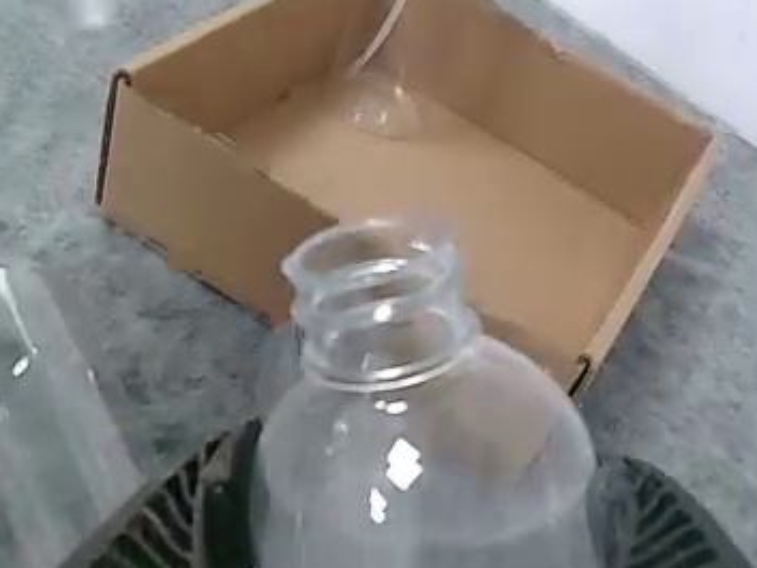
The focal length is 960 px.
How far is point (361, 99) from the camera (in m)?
0.38
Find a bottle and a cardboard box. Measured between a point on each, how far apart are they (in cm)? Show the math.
Bottle: at (429, 564), depth ~ 11.6 cm
Cardboard box: at (562, 174), depth ~ 38.6 cm
Offset across the image ~ 9.1 cm
Depth offset = 38.6 - 11.6 = 27.0 cm
Total distance = sqrt(offset across the image**2 + depth offset**2) = sqrt(9.1**2 + 27.0**2) = 28.5 cm
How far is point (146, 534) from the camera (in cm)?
10.4
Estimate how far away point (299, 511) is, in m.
0.12
